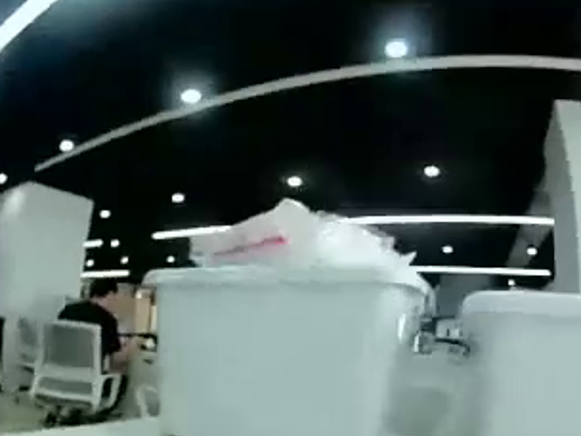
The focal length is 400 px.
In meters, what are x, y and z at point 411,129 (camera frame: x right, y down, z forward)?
(1.160, -0.876, 3.680)

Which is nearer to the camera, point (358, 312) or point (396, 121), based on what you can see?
point (358, 312)

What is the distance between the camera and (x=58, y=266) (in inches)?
171.92

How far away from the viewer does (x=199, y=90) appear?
10.641 ft

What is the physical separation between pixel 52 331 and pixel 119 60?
7.171 ft

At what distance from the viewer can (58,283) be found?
4298mm

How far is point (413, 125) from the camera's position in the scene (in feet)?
11.91

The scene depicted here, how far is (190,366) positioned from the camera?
569 millimetres

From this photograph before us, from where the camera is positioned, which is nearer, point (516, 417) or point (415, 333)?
point (516, 417)

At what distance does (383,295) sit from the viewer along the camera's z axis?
0.47 m

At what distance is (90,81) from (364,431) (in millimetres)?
3478

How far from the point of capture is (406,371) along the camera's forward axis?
54.4 centimetres

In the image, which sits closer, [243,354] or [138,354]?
[243,354]

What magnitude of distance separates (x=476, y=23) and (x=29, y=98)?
3707mm

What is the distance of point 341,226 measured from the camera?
1.845 feet

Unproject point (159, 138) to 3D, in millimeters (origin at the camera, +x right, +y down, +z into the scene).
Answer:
(-1331, -881, 4081)

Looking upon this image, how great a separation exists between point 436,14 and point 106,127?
10.292 feet

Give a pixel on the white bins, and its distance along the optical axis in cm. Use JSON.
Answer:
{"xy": [293, 366], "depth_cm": 50.0}
